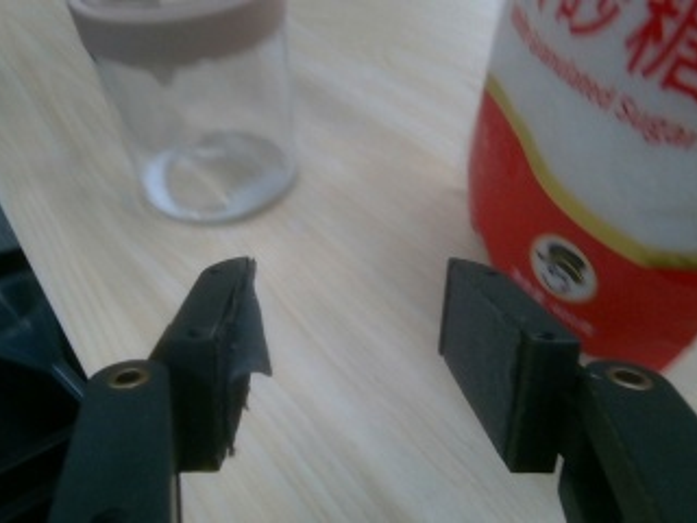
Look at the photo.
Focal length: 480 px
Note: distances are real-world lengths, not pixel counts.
(1) Distance of the spot at pixel (x=685, y=66) relative to the spot at pixel (x=18, y=40)?
Solution: 0.428 metres
(2) Distance of the spot at pixel (x=360, y=336) relative to the spot at pixel (x=319, y=127)?
Solution: 0.139 metres
(3) Distance of the spot at pixel (x=295, y=266) relative to the spot at pixel (x=340, y=502)?
Solution: 0.093 metres
(4) Compare the depth of the spot at pixel (x=319, y=127) and the spot at pixel (x=340, y=502). Which is farther?
Solution: The spot at pixel (x=319, y=127)
(5) distance from camera to the spot at pixel (x=258, y=456)?
Solution: 0.146 metres
(6) How far back from the lens is the spot at pixel (x=360, y=336)?
Solution: 0.176 metres
